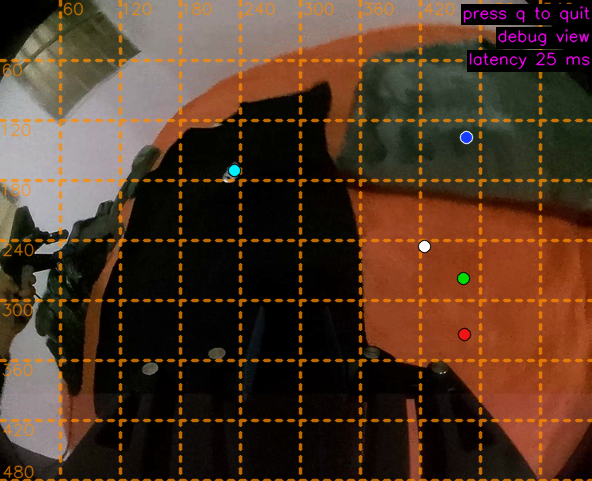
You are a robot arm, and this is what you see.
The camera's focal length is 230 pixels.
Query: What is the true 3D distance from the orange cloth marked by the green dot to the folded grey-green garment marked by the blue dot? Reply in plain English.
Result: Taking depth into account, the orange cloth marked by the green dot and the folded grey-green garment marked by the blue dot are 12.0 centimeters apart.
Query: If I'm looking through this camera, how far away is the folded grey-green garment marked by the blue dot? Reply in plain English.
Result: In this image, the depth of the folded grey-green garment marked by the blue dot is roughly 13.7 centimeters.
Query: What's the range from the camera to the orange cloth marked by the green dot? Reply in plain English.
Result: Looking through the camera, the orange cloth marked by the green dot is about 14.0 centimeters away.
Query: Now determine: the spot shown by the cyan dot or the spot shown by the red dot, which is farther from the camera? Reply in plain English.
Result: In this photo, of the spot shown by the cyan dot and the spot shown by the red dot, the more distant one is the spot shown by the cyan dot.
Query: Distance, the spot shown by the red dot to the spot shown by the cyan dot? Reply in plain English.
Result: Straight-line distance, the spot shown by the red dot to the spot shown by the cyan dot: 33.4 centimeters.
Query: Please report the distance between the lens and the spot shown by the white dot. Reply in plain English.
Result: From the viewpoint of this photo, the spot shown by the white dot is 16.4 centimeters away.
